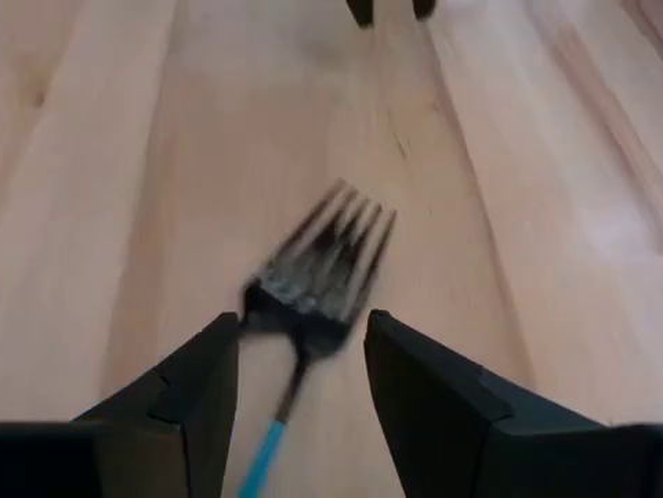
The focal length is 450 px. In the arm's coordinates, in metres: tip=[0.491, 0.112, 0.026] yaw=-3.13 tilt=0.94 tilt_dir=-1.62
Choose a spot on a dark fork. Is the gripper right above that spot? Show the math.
Dark fork: at (305, 292)
Where the gripper would land: (290, 372)
Offset right in the image ≈ 0.005 m
Offset up in the image ≈ 0.026 m
Image right, in the arm's axes = (cos(yaw), sin(yaw)) = (cos(-3.13), sin(-3.13)) = (-1.000, -0.012)
Image up, in the arm's axes = (-sin(yaw), cos(yaw)) = (0.012, -1.000)
Move = offset right × image right + offset up × image up = 0.005 × (-1.000, -0.012) + 0.026 × (0.012, -1.000) = (-0.005, -0.026) m
Goal = tip + move = (0.491, 0.112) + (-0.005, -0.026) = (0.486, 0.086) m
Distance to move = √((-0.005)² + (-0.026)²) = 0.026 m
Lined up (within 0.02 m)? 0.026 ≥ 0.02, so no
